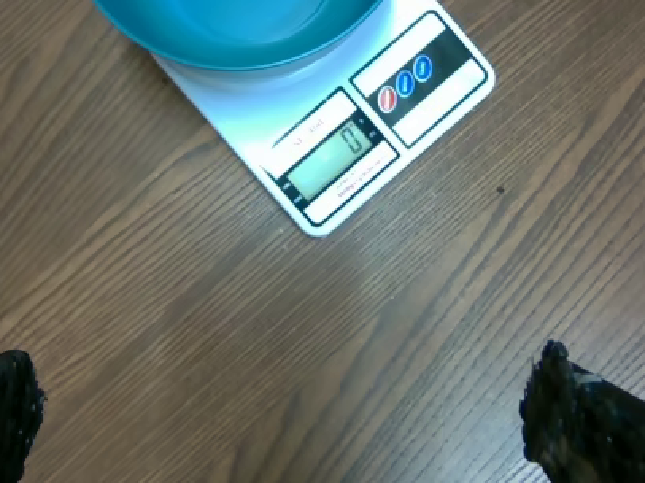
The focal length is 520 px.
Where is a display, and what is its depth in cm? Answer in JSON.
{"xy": [343, 148], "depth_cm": 31.3}
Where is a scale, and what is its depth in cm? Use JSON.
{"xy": [326, 119], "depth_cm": 31.2}
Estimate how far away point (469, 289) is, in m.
0.319
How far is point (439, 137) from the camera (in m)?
0.327
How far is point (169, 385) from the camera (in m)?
0.323
